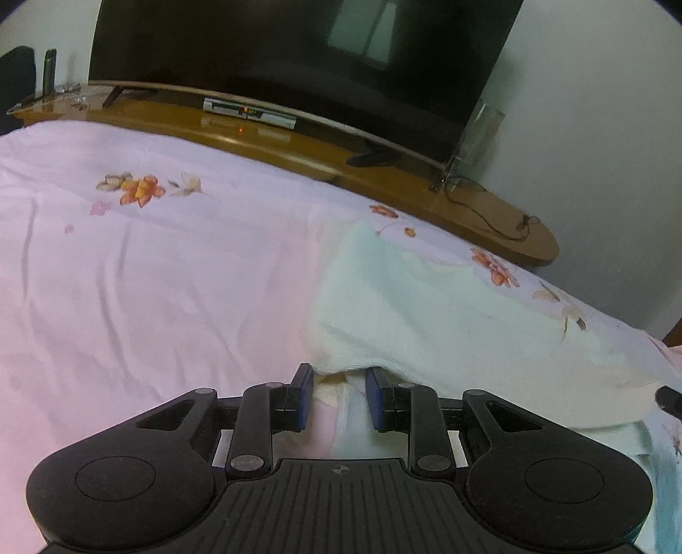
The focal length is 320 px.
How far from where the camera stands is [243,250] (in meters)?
0.223

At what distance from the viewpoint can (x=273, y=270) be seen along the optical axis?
0.218m

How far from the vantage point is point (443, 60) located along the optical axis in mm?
560

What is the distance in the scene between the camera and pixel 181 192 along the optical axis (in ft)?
0.820

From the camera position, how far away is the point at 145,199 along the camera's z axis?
8.92 inches

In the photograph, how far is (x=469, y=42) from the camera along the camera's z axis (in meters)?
0.514

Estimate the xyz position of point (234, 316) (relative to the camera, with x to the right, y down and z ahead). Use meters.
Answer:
(-0.061, 0.012, 0.179)

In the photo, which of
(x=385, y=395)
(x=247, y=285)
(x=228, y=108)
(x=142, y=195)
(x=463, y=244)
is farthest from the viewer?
(x=228, y=108)

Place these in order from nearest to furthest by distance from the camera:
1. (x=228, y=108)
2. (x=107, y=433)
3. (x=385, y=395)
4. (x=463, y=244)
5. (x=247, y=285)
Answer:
(x=107, y=433) < (x=385, y=395) < (x=247, y=285) < (x=463, y=244) < (x=228, y=108)

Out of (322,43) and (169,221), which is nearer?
(169,221)

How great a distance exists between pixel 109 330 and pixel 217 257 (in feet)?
0.302

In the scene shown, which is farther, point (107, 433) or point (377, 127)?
point (377, 127)

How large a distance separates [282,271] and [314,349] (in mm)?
74

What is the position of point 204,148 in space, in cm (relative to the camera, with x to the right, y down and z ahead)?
(-16.4, -17.6, 33.3)

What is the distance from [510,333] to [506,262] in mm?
153

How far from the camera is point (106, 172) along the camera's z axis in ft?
0.766

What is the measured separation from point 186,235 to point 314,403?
0.153m

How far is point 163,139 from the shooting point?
32.0 centimetres

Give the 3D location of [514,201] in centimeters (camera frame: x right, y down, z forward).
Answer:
(60.6, -32.4, 96.2)

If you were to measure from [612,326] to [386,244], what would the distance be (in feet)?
1.458

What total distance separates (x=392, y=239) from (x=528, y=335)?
16.5 cm

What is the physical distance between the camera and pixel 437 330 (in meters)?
0.219
